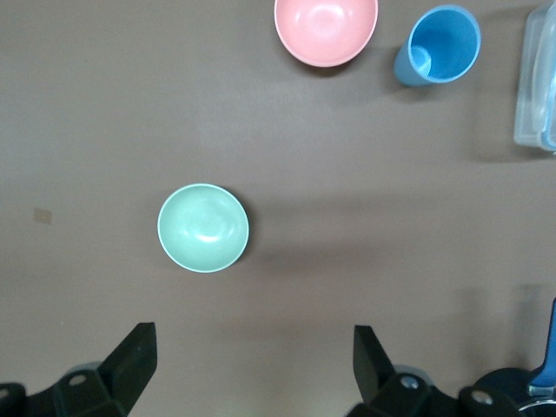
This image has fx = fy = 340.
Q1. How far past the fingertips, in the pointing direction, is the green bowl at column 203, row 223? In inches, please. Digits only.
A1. 14.9

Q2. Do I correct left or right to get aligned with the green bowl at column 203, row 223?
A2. left

